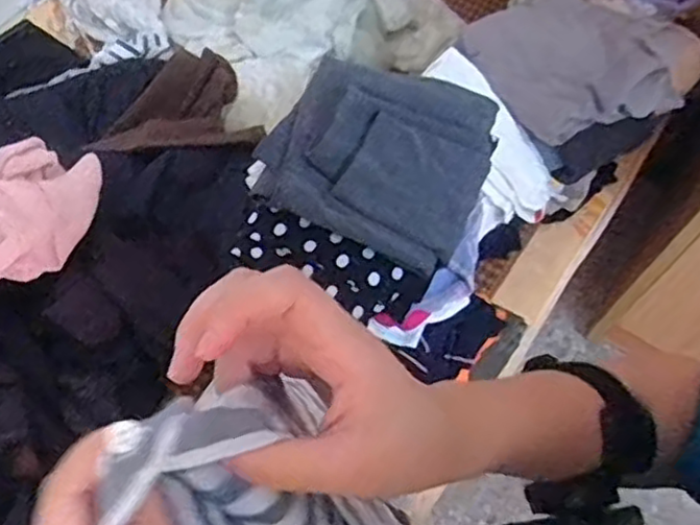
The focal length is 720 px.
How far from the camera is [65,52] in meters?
1.337

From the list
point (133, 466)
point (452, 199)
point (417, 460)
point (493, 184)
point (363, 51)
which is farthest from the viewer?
point (363, 51)

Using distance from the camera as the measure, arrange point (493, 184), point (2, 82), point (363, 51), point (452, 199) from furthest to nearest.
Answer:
point (363, 51), point (2, 82), point (493, 184), point (452, 199)

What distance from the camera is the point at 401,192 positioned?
32.32 inches

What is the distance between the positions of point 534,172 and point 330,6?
47.7 cm

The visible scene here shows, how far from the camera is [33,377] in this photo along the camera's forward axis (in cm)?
90.5

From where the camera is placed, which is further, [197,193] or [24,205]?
[197,193]

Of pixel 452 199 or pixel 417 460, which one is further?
pixel 452 199

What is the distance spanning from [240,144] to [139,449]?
34.70 inches

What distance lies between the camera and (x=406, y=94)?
2.796 feet

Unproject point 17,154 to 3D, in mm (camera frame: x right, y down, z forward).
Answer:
(-453, -146, 933)

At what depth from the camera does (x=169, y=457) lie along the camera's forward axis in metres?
0.232

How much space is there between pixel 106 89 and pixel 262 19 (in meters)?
0.332

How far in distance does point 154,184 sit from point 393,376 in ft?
2.683

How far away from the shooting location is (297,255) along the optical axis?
82.0 centimetres

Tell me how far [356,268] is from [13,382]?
18.57 inches

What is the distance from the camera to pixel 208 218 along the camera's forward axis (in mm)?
1031

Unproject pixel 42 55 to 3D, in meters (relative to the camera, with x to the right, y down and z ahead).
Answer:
(-0.572, -0.384, 1.276)

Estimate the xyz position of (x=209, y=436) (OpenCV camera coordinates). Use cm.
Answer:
(-4.8, 5.9, 24.2)

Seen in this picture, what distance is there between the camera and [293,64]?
1.256 meters

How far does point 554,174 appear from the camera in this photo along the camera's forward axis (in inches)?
43.58

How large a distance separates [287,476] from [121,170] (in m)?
0.851

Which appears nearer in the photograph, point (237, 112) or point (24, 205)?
point (24, 205)
